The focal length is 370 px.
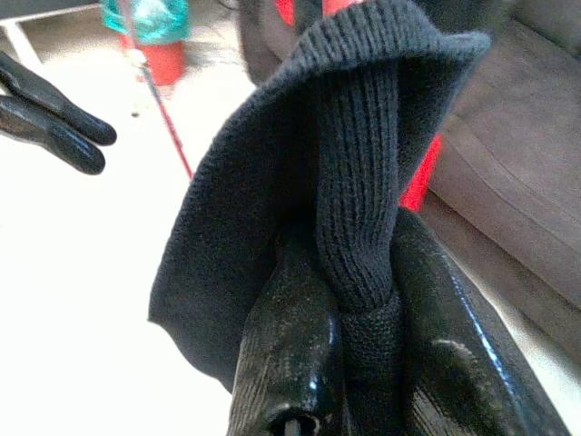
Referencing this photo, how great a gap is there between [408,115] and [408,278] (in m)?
0.028

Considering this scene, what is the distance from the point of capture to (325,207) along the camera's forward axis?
61 mm

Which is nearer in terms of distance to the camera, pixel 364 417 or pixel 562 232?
pixel 364 417

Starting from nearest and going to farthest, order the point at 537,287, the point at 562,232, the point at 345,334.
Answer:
the point at 345,334, the point at 562,232, the point at 537,287

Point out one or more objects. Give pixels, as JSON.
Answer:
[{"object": "dark knit garment", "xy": [300, 173]}]

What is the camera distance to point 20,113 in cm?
24.4

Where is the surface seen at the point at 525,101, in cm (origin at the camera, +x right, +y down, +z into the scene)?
(42.8, -20.6, 66.0)

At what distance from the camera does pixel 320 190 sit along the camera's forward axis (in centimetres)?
6.1

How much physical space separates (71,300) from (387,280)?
0.913m

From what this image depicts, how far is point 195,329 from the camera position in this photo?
103 mm

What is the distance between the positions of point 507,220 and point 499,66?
30.2 centimetres

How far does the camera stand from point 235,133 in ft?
0.202

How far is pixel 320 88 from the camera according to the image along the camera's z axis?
5.6cm

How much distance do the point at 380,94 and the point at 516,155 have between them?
706mm

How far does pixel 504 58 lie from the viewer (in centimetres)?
72.5

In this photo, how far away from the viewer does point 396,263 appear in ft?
0.222

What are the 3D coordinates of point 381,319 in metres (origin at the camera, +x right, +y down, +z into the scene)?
(0.015, 0.018, 0.061)

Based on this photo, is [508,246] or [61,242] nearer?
[508,246]
